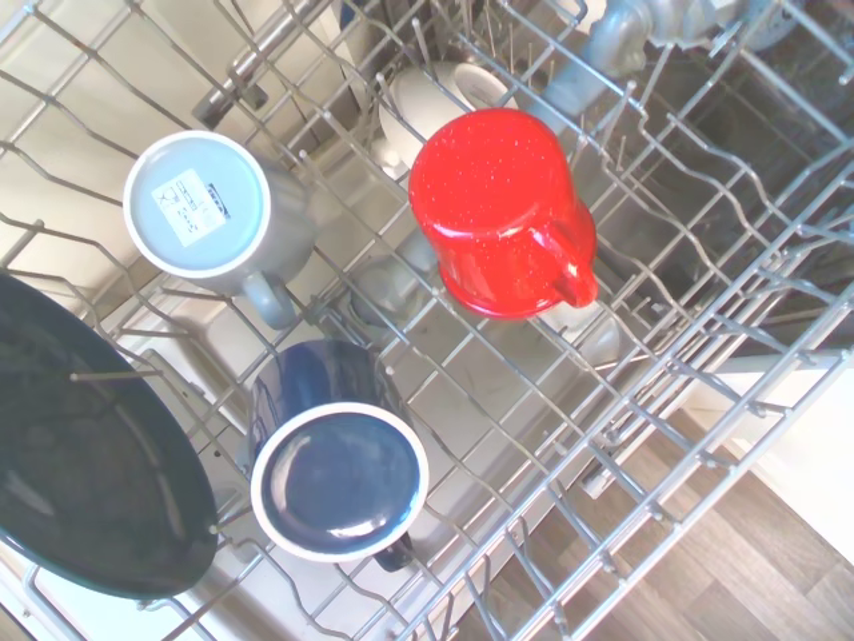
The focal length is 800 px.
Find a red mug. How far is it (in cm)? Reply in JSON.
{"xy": [497, 210], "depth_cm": 37.9}
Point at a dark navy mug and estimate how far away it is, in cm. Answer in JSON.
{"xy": [334, 470], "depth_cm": 38.7}
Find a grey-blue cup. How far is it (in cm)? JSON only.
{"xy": [203, 210], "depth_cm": 41.2}
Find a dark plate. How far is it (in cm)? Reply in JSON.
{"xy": [80, 454], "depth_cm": 40.3}
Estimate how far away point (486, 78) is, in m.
0.761
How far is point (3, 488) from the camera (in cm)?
34.3
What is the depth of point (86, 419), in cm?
42.5
